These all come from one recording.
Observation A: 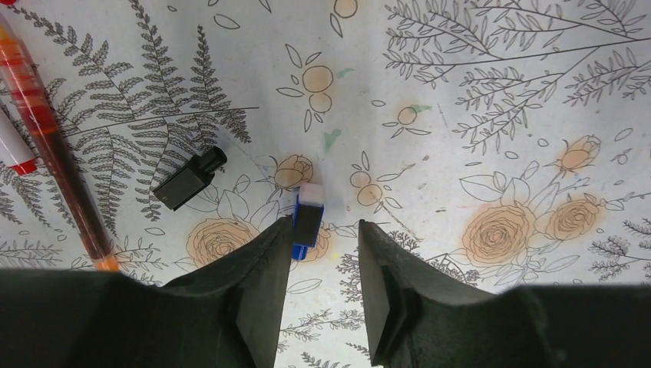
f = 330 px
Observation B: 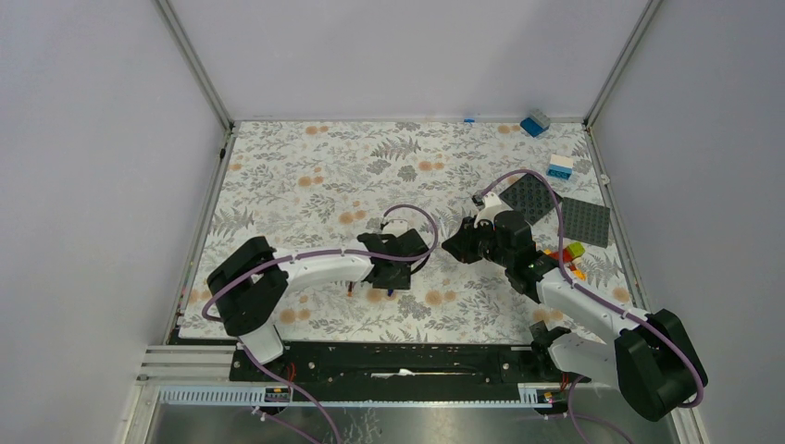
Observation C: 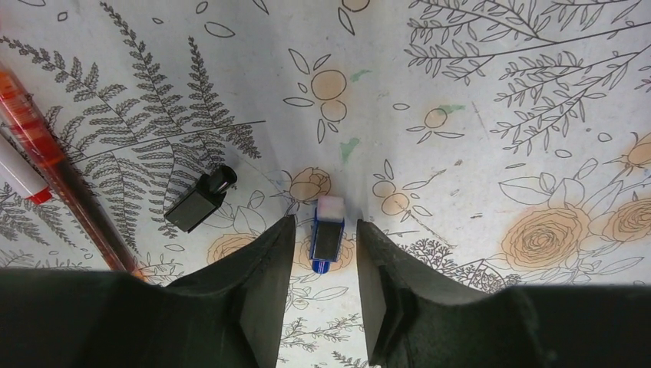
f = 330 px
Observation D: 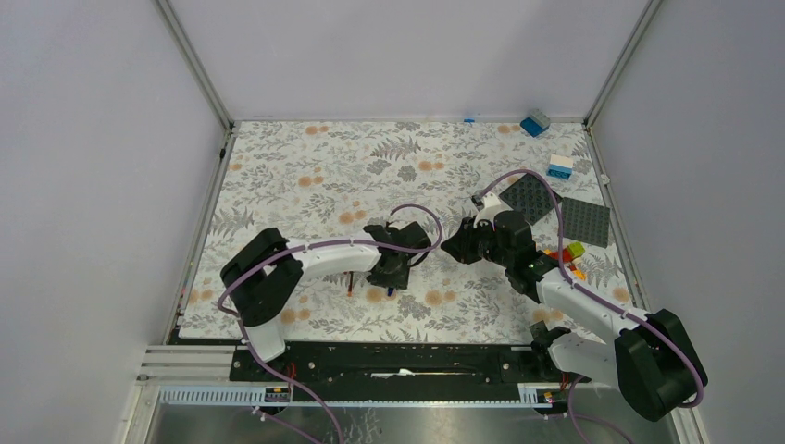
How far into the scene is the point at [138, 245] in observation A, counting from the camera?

Approximately 0.168 m.

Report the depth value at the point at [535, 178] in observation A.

The camera is 0.165 m from the point at [535, 178] in observation A.

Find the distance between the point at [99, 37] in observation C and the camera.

The camera is 0.111 m from the point at [99, 37] in observation C.

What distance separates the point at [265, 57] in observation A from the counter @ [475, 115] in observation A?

Estimated: 0.096 m.

